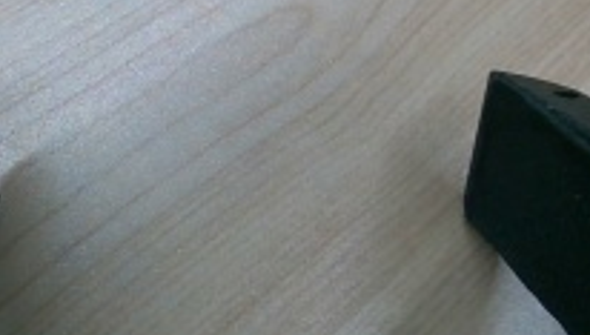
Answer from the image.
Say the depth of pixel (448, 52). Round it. 12 cm.
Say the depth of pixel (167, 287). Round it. 10 cm.
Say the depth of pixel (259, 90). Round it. 11 cm.
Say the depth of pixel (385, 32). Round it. 12 cm.
